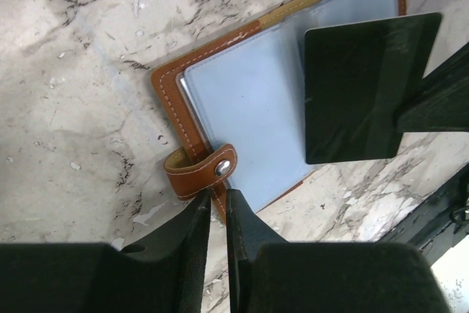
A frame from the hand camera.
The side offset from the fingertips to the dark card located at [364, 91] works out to 7.4 cm to the right.
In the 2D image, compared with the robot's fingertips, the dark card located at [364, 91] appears higher.
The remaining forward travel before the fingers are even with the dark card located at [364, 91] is 3.5 cm.
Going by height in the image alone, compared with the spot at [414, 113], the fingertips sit lower.
